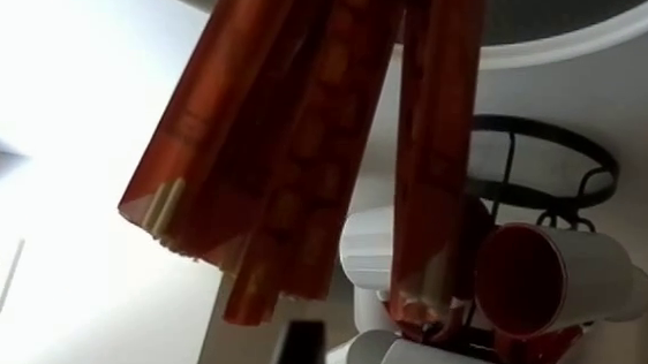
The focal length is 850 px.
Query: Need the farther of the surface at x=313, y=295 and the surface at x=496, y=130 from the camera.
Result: surface at x=496, y=130
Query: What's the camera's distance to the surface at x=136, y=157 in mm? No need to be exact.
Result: 1172
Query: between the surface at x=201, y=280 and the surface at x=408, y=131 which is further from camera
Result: surface at x=201, y=280
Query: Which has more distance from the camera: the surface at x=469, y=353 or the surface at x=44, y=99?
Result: surface at x=44, y=99
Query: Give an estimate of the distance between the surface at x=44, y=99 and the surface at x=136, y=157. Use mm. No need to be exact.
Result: 161
